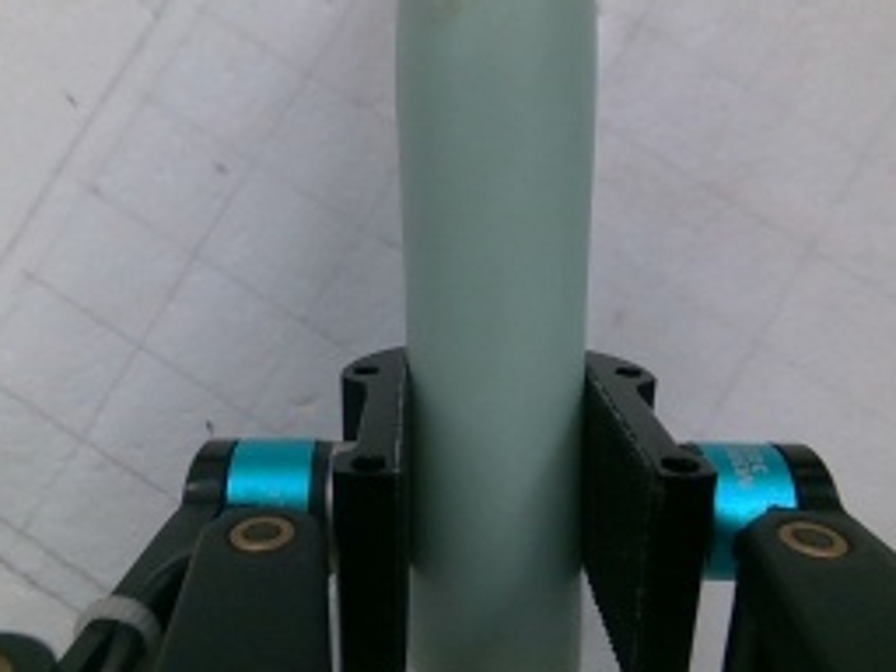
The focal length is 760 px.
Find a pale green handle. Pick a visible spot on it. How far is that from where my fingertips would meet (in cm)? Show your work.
Where the fingertips would meet: at (485, 421), depth ≈ 11.2 cm
Pale green handle: at (495, 36), depth ≈ 8.0 cm
Ahead = object depth − fingertip depth = 8.0 − 11.2 = -3.2 cm
Right of the fingertips ≈ -0.2 cm
Down from the fingertips ≈ -4.3 cm
Straight-line distance = √(ahead² + right² + down²) = √((-3.2)² + (-0.2)² + (-4.3)²) = 5.4 cm
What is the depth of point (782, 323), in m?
0.13
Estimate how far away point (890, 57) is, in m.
0.13
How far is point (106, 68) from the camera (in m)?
0.14
